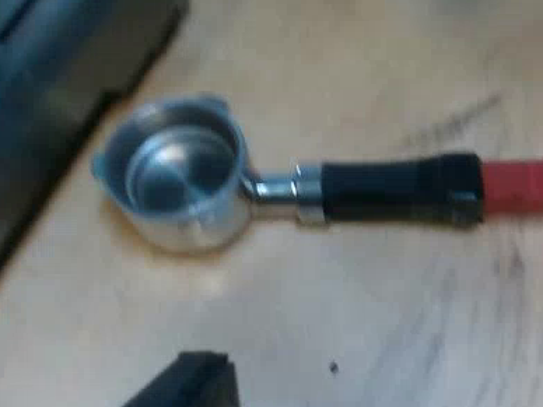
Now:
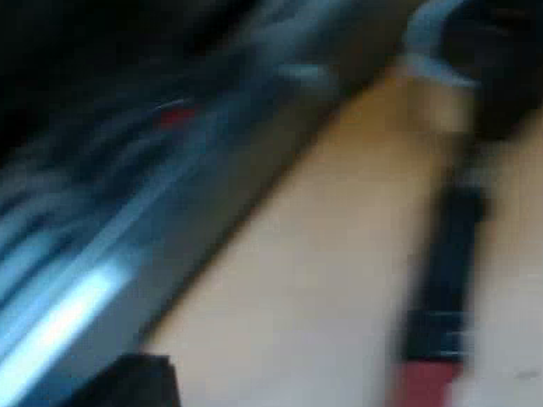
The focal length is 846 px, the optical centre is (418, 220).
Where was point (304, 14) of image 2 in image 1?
[33, 29]
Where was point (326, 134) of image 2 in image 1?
[85, 155]
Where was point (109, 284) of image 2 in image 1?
out of view
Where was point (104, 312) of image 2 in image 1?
out of view
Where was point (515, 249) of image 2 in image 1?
[302, 249]
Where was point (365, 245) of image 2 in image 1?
[141, 269]
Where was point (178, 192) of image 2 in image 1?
out of view
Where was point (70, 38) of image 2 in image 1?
out of view
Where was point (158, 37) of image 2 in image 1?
out of view
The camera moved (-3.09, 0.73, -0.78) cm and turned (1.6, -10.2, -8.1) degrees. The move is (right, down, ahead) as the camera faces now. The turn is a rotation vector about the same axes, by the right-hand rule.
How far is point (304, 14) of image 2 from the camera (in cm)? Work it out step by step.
Same point in image 1: (33, 29)
Lens distortion: small
With the camera's turn undone = (33, 29) rotated by (-1.6, 10.2, 8.1) degrees = (231, 25)
Disparity in x = 231 - 304 = -73 px
Pixels from centre = 231 - 418 = -187 px
Depth = (focal length * move right - pixels from centre * move ahead) / disparity = (846 * (-3.09) - (-187) * (-0.78)) / (-73) = (-2614.14 - 145.86) / (-73) = -2760 / (-73) = 37.8 cm
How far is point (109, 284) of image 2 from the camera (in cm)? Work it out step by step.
Same point in image 1: out of view, so can't triangulate
Estimated depth: about 31.8 cm
